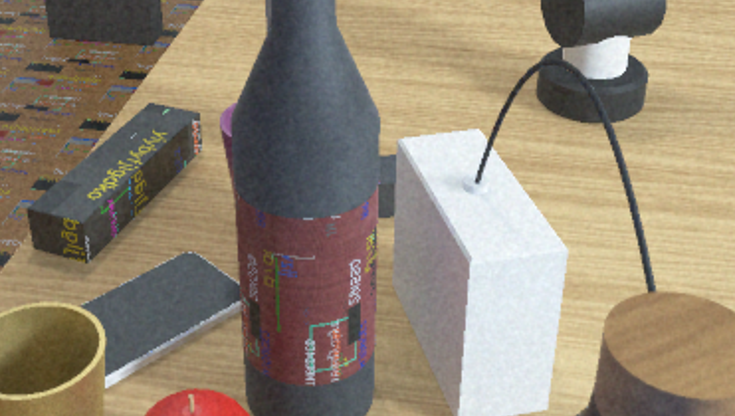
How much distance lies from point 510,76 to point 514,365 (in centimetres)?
43.7

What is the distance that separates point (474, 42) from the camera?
1.04 m

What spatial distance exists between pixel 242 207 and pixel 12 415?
0.15 m

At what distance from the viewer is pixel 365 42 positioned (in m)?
1.03

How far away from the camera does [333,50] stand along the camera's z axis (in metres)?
0.49

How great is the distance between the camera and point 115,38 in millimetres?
2546

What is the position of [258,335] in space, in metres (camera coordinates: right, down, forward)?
(-0.059, 0.069, 0.574)

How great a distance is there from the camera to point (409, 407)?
2.053 feet

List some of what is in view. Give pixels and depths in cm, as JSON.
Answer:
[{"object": "box", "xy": [113, 183], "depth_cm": 75.0}, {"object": "bottle", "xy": [306, 193], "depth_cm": 51.0}]

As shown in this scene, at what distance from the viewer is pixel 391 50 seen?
1021 millimetres

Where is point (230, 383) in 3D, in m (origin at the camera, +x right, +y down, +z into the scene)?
(-0.083, 0.105, 0.637)

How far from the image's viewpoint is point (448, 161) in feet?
2.06

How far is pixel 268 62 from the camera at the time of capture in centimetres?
49.7
